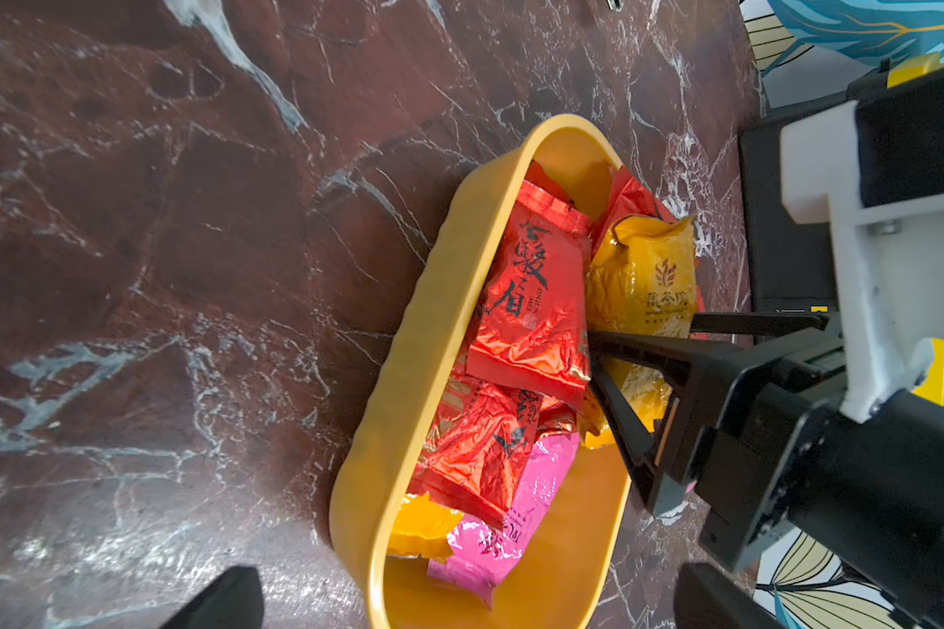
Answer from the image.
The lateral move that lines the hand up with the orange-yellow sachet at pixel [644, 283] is 3.2 inches right.
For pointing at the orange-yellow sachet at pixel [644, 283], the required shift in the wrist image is up.
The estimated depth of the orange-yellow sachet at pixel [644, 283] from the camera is 7.9 inches.
